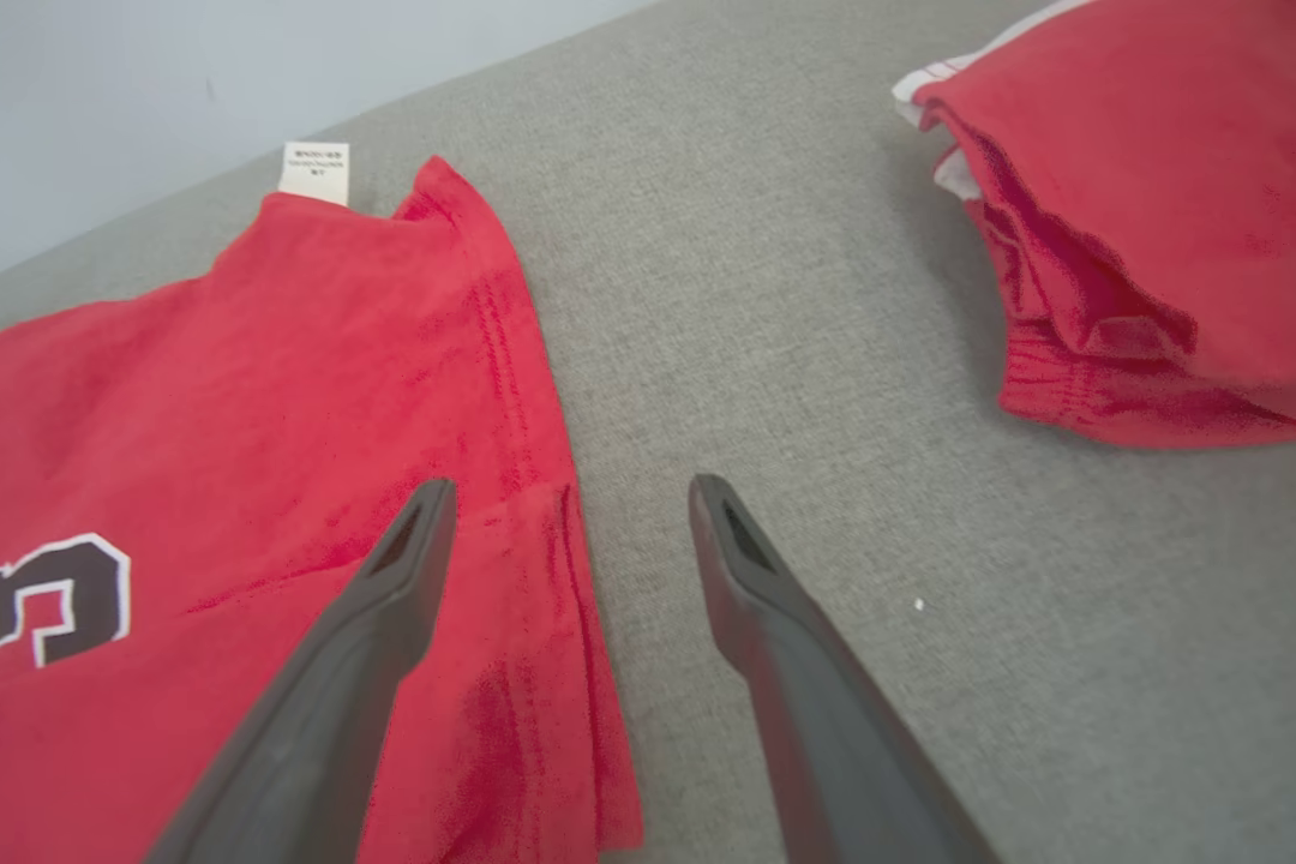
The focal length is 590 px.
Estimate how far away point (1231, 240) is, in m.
0.131
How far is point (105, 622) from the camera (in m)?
0.178
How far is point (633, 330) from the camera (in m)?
0.194
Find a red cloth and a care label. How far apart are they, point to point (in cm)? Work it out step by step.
Red cloth: pixel (1152, 124), depth ≈ 14.2 cm
Care label: pixel (316, 163), depth ≈ 23.9 cm
Gap across the image ≈ 25.8 cm
Depth gap = 23.9 − 14.2 = 9.7 cm
Total distance = √(gap across the image² + depth gap²) = √(25.8² + 9.7²) = 27.6 cm
